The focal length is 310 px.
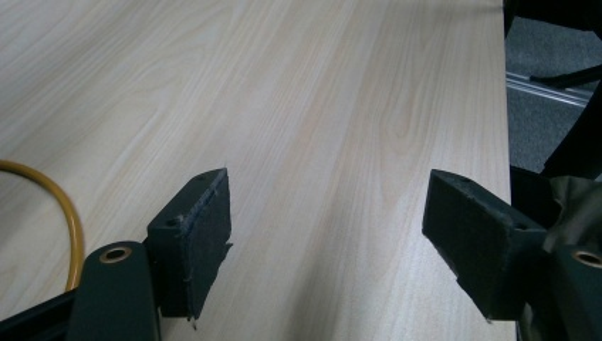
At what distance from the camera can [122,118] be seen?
0.661ft

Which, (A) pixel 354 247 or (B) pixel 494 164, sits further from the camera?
(B) pixel 494 164

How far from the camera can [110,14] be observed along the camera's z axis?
10.23 inches

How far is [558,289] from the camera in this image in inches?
2.40

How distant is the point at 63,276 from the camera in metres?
0.148

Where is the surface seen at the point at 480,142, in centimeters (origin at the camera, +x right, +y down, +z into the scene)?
(12.1, -1.9, 20.6)

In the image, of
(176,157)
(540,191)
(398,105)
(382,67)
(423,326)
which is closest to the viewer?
(423,326)

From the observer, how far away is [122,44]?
24.0cm

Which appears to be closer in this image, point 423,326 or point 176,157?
point 423,326

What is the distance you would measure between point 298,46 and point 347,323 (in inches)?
7.99

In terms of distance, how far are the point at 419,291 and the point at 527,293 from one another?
0.089m

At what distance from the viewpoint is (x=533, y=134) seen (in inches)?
43.21

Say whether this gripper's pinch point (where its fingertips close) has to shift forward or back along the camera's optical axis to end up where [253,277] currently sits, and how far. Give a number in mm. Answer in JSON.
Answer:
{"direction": "forward", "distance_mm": 39}

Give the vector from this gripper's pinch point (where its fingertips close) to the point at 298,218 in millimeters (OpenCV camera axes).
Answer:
(-11, 19, 57)

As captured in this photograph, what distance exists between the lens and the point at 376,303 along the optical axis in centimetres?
15.0

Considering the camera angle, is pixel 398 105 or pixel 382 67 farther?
pixel 382 67

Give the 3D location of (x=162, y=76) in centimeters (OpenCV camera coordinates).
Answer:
(-10.1, -6.9, 22.4)

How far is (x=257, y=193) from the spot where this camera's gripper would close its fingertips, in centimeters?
7.3

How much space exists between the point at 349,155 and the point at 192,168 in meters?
0.097

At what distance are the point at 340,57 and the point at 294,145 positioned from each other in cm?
9.4

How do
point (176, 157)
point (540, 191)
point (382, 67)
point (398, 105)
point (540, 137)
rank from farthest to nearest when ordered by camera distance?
1. point (540, 137)
2. point (540, 191)
3. point (382, 67)
4. point (398, 105)
5. point (176, 157)

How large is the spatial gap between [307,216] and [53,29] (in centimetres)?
25.8

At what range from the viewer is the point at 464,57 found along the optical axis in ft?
0.828

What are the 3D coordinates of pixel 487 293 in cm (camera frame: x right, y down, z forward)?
(4.5, 2.9, 7.3)

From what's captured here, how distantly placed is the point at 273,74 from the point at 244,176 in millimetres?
90

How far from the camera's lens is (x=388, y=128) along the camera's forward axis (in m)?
0.208

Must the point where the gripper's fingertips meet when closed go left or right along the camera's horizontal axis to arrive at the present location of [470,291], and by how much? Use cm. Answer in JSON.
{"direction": "right", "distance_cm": 3.5}
